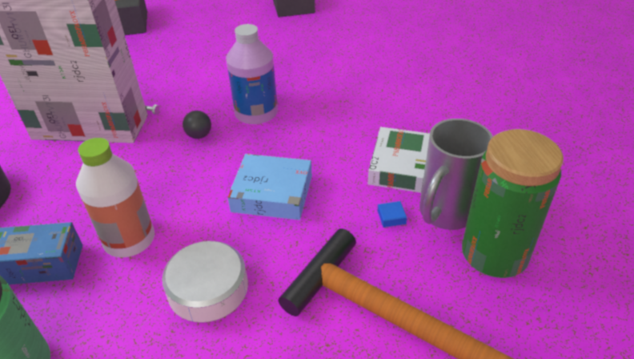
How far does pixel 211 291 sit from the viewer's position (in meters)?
0.558

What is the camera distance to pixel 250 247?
64.3 cm

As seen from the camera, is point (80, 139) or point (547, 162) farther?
point (80, 139)

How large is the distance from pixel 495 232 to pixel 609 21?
661mm

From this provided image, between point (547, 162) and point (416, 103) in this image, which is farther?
point (416, 103)

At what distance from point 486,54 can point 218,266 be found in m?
0.600

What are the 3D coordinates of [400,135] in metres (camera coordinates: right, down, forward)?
(0.111, -0.058, 0.742)

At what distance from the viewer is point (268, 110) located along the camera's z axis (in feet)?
2.641

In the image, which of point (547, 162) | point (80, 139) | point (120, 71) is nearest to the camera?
point (547, 162)

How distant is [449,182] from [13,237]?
1.563ft

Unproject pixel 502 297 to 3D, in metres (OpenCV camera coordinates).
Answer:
(0.193, 0.123, 0.585)

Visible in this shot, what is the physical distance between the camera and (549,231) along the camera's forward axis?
64.8 cm

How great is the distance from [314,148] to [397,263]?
0.220m

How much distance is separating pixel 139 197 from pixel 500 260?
1.276 ft

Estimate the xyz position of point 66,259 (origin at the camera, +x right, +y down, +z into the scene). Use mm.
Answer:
(-269, 86, 603)

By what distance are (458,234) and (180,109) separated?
1.474 feet

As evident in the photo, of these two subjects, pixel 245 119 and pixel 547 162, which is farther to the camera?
pixel 245 119

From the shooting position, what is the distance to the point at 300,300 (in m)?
0.562

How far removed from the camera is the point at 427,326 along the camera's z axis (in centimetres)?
53.5

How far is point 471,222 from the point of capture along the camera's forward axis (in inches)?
22.97

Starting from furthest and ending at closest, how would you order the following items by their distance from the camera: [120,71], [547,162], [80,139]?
[80,139]
[120,71]
[547,162]

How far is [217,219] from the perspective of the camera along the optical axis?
677 mm

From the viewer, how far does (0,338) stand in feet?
1.523
